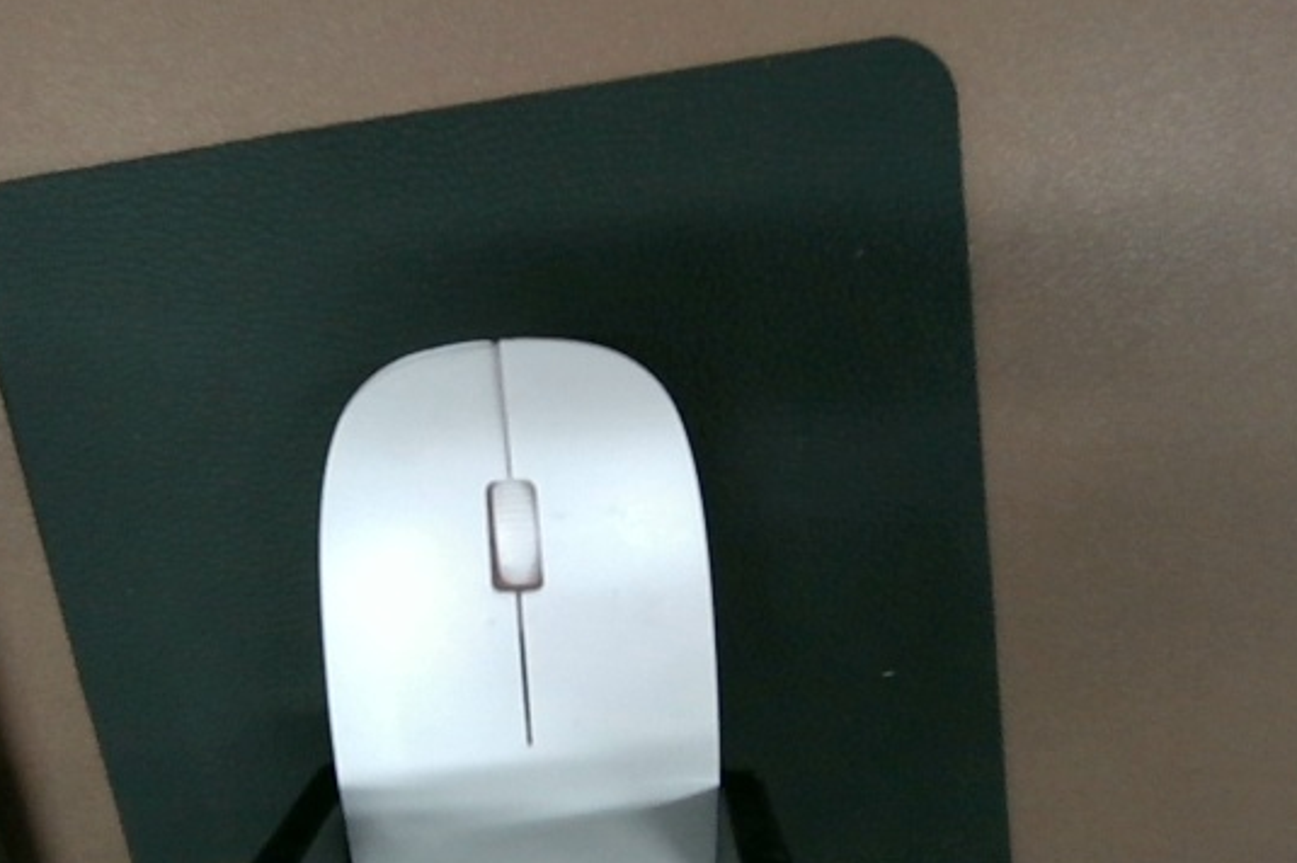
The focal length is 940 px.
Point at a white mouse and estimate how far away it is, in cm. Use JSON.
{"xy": [522, 679], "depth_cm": 14.0}
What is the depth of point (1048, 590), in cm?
17.1
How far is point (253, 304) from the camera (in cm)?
15.5
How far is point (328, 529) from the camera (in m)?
0.137
